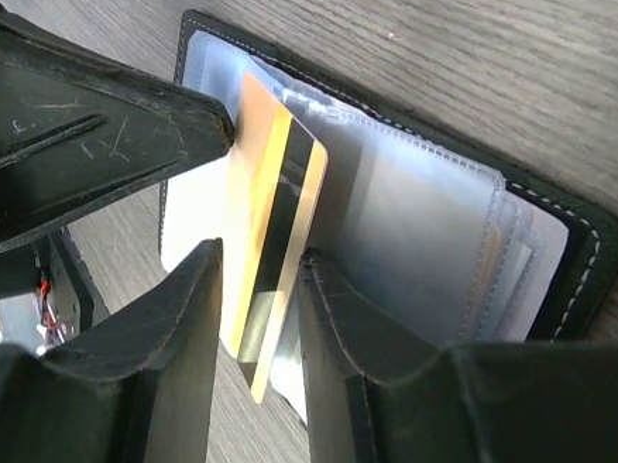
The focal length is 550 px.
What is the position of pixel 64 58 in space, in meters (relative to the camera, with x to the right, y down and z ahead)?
(-0.069, -0.049, 0.148)

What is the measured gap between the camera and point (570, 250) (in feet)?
0.315

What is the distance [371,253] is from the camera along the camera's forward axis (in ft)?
0.433

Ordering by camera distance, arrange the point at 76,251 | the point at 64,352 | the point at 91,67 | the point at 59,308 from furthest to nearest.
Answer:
the point at 59,308 > the point at 76,251 > the point at 91,67 > the point at 64,352

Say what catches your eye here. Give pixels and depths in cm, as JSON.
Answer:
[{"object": "yellow card", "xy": [274, 158], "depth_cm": 15.0}, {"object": "wallet", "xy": [603, 239], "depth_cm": 9.2}]

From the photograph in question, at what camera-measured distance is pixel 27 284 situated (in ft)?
1.302

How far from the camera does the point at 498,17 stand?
0.102 metres

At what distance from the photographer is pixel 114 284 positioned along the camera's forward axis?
0.318 meters

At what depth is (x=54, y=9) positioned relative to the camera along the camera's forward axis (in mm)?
330

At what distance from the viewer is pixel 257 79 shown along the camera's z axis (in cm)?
15.6

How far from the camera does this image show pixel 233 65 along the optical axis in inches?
6.55

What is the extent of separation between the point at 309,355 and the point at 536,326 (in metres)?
0.042

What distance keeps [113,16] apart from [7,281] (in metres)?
0.231

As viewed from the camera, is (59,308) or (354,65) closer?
(354,65)

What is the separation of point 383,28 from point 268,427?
0.457 feet

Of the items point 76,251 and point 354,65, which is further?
point 76,251

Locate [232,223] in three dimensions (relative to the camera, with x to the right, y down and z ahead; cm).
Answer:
(-2.4, -0.3, 17.4)

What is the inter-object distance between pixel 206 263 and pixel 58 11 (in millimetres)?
278
